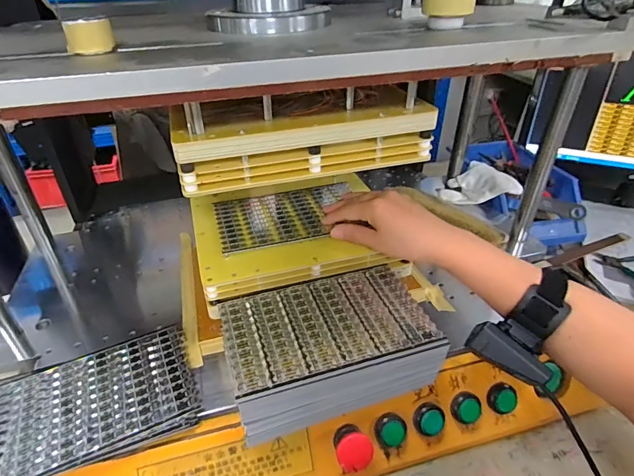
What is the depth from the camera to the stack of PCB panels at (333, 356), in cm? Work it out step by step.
Edge pixels: (235, 402), (449, 344)
Actual size across the view ~ 22.4 cm
Size in the image = sqrt((449 - 235)**2 + (402 - 344)**2) = 222 px
Focal length ~ 400 px
Depth = focal length * actual size / size in the image = 400 * 22.4 / 222 = 40.4 cm
